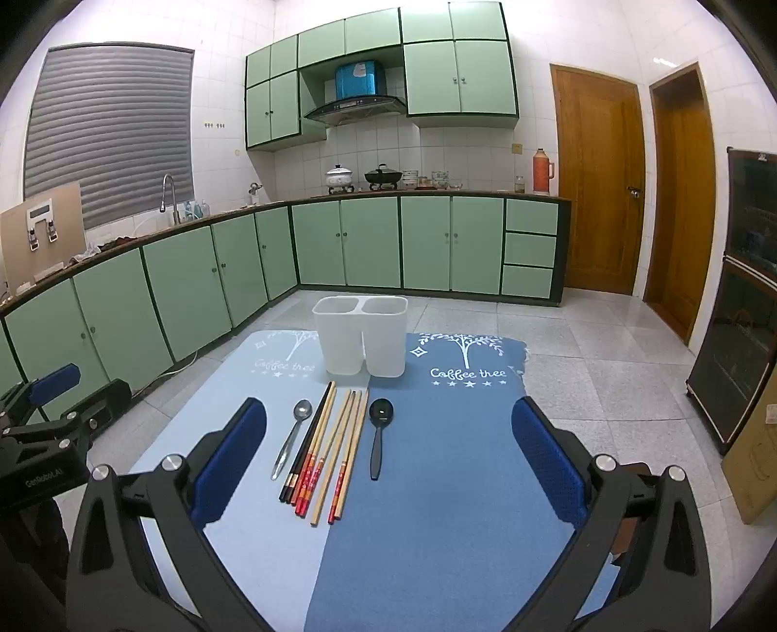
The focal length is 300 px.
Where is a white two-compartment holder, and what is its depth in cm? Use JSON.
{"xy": [357, 327], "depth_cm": 47.3}
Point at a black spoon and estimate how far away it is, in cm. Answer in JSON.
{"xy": [381, 411], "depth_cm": 41.1}
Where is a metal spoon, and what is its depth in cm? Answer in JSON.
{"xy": [303, 409], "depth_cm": 42.9}
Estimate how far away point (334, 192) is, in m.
2.322
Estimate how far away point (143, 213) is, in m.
1.423
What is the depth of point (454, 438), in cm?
36.9
